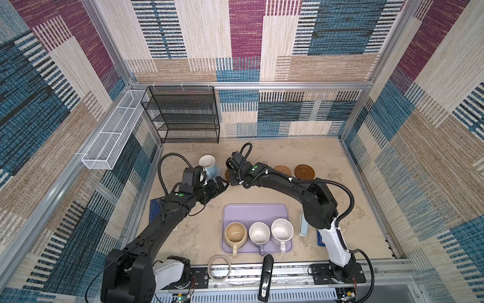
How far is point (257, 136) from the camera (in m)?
1.258
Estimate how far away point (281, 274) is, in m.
0.770
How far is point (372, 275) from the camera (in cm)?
72.0
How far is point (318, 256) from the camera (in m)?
0.801
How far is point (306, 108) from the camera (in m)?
1.108
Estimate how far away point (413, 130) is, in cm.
74.5
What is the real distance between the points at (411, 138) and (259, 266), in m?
0.794
